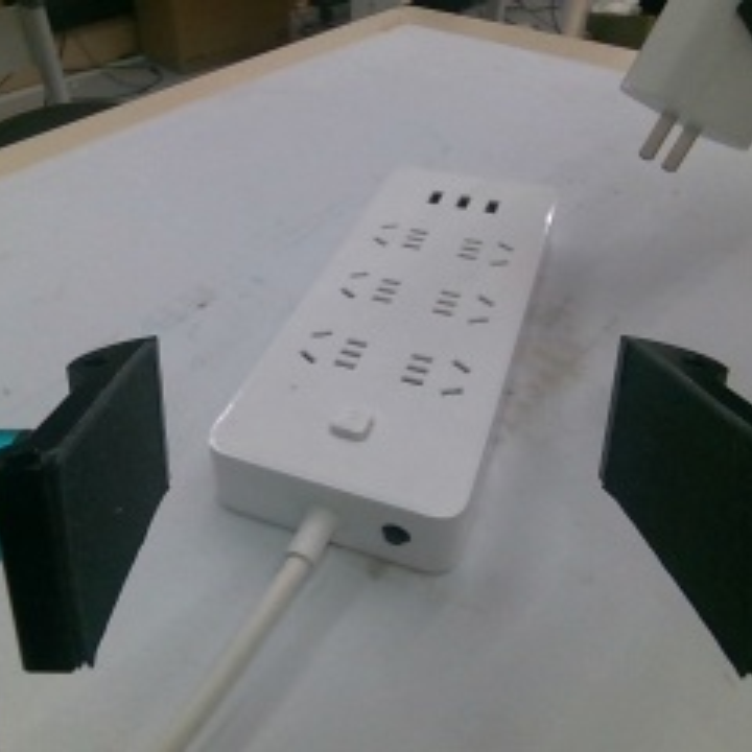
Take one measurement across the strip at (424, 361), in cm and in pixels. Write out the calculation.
True span ≈ 8.6 cm
Endpoints: (288, 319), (504, 386)
Span in pixels = sqrt((504 - 288)^2 + (386 - 319)^2) = 226 px
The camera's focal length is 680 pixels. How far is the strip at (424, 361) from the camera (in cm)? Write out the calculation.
Depth = focal length * true span / span in pixels = 680 * 8.6 / 226 = 25.9 cm
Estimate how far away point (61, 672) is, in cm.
7.7
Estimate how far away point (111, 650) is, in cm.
20.2
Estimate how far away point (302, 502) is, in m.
0.22
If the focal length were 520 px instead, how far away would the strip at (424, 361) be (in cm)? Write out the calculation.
Depth = focal length * true span / span in pixels = 520 * 8.6 / 226 = 19.8 cm
